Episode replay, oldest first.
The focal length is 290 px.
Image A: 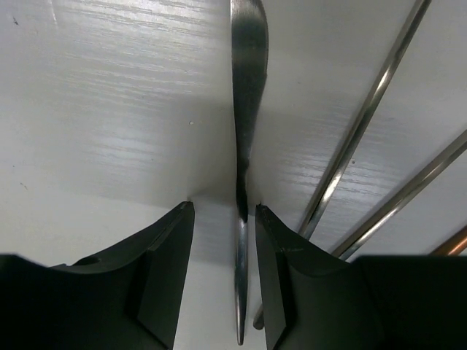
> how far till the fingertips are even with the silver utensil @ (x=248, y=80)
24 mm
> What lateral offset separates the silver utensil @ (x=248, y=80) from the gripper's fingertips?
12 mm to the right
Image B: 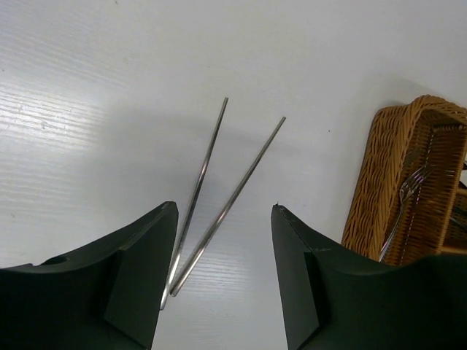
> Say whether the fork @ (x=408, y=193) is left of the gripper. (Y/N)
N
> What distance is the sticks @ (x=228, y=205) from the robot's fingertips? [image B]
167 mm
